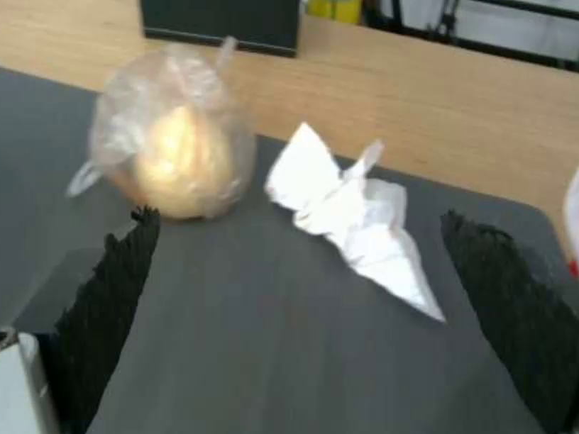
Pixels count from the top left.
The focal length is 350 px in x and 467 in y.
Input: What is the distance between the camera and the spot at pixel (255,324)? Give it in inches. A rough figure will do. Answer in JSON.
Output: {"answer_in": 9}
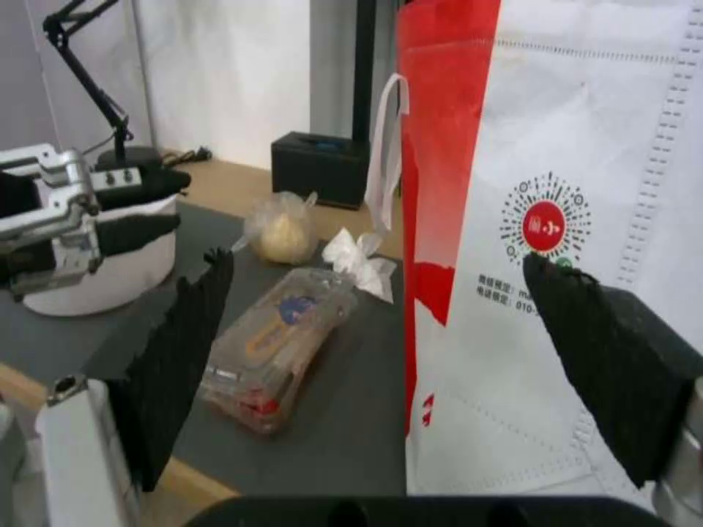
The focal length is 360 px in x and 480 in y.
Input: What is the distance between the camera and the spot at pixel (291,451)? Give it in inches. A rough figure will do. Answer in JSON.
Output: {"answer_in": 13}
